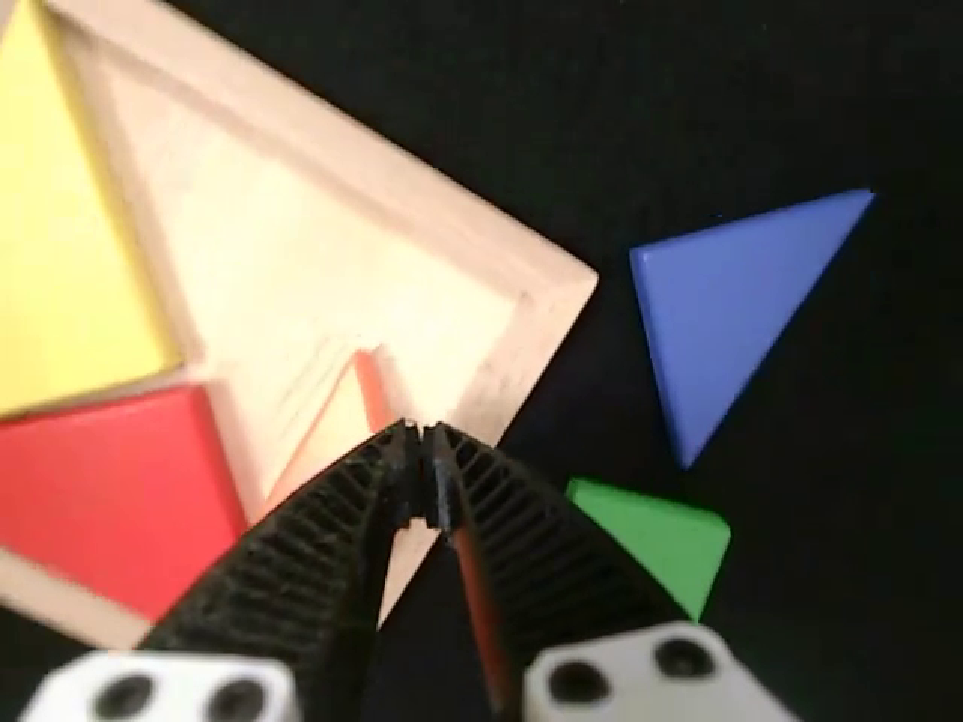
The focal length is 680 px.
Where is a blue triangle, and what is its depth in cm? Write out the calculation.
Position in the image: (738, 301)
Opposite edges: (651, 244), (782, 333)
Size in the image = sqrt((782 - 651)**2 + (333 - 244)**2) = 158 px
Actual size ~ 3.4 cm
Distance from the camera = focal length * actual size / size in the image = 680 * 3.4 / 158 = 14.6 cm
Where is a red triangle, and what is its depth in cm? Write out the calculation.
Position in the image: (121, 497)
Opposite edges: (99, 405), (139, 613)
Size in the image = sqrt((139 - 99)**2 + (613 - 405)**2) = 212 px
Actual size ~ 4.6 cm
Distance from the camera = focal length * actual size / size in the image = 680 * 4.6 / 212 = 14.8 cm
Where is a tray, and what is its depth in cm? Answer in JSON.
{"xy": [497, 256], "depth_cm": 13.6}
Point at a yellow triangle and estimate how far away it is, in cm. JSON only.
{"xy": [60, 256], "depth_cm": 13.1}
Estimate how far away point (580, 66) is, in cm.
13.5
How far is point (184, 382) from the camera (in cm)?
14.1
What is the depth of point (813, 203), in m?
0.139
